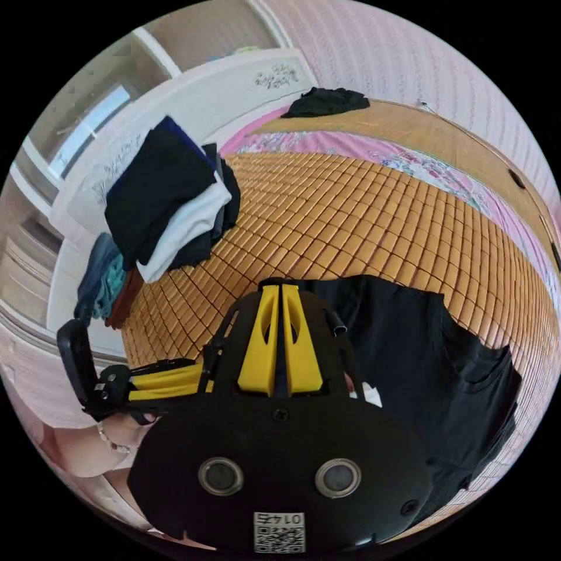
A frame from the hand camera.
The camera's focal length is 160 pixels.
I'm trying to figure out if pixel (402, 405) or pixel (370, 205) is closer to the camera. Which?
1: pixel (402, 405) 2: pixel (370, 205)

1

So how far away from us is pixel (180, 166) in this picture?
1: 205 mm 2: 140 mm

1

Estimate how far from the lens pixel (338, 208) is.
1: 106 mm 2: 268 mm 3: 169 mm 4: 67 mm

2

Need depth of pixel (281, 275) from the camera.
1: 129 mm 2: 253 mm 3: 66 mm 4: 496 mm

2

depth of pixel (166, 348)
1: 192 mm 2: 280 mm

2

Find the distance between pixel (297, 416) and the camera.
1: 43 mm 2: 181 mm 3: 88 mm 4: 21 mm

1

